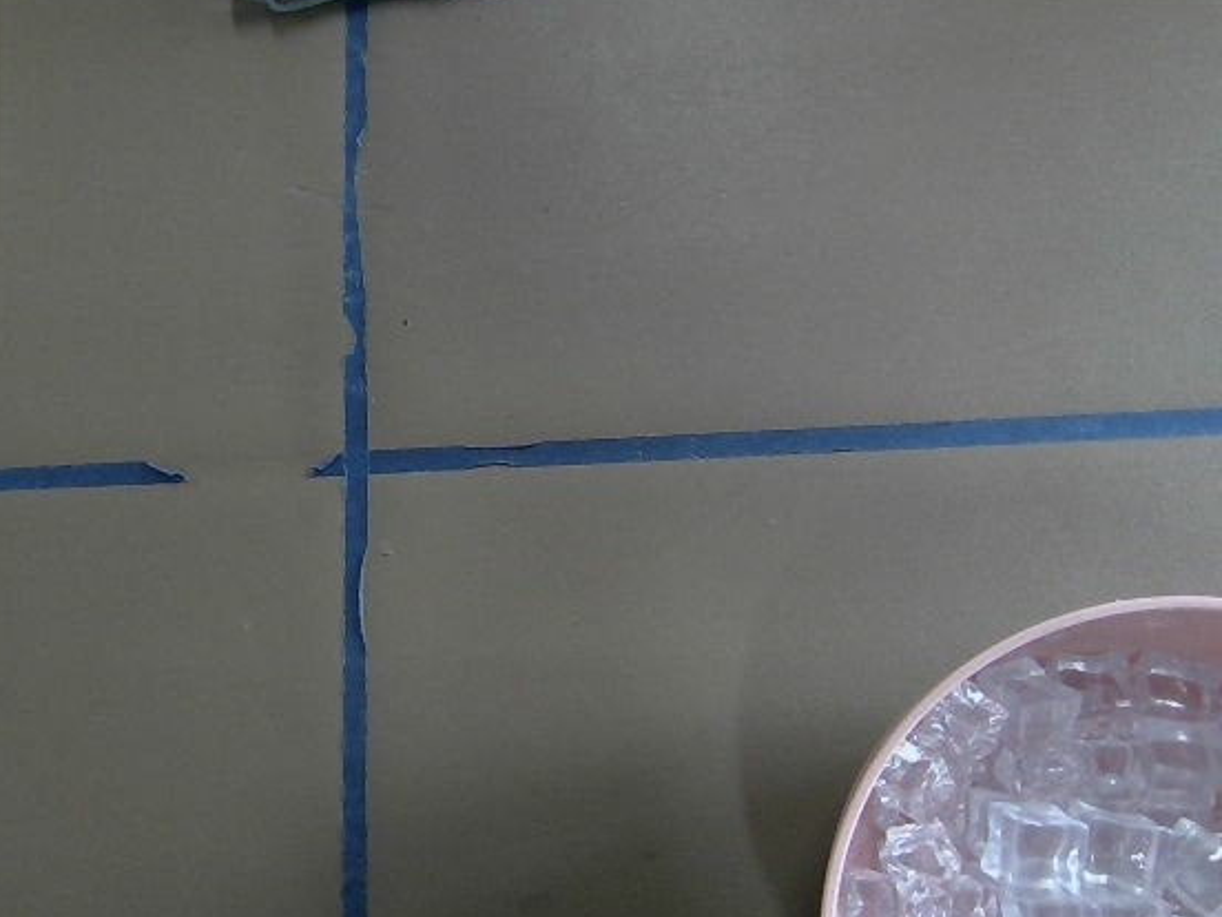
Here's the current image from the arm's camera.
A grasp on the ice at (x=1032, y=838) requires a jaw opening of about 0.03 m.
